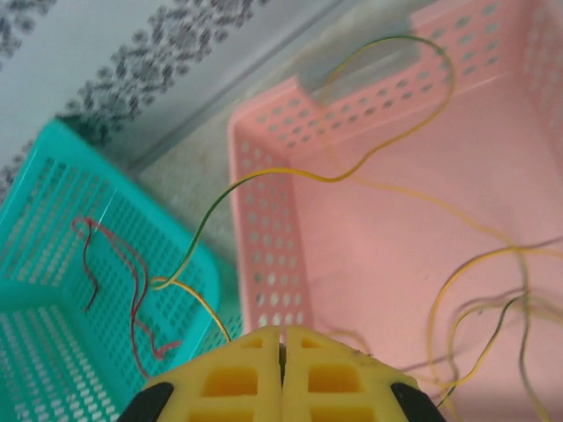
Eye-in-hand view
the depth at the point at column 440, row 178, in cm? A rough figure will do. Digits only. 26
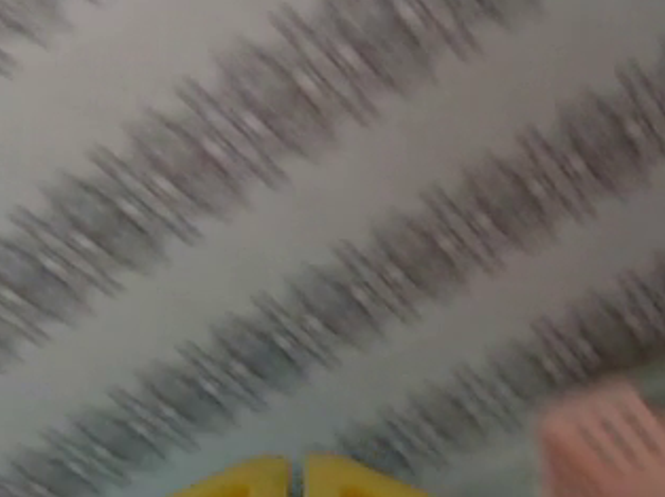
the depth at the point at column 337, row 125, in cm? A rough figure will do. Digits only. 43
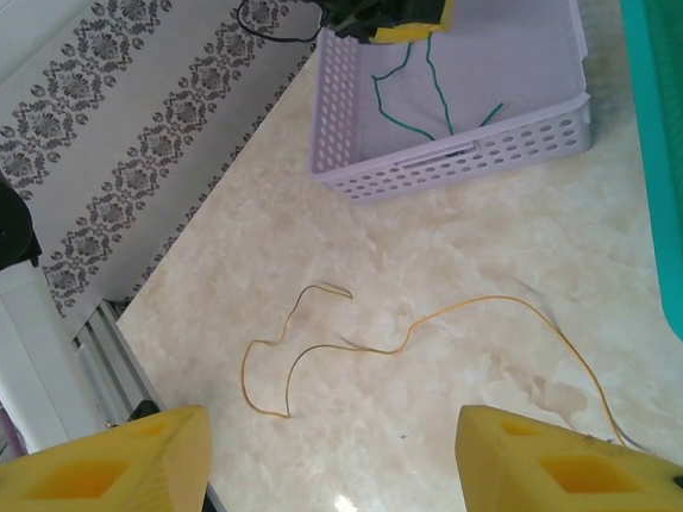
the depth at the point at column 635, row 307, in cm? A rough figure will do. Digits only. 34
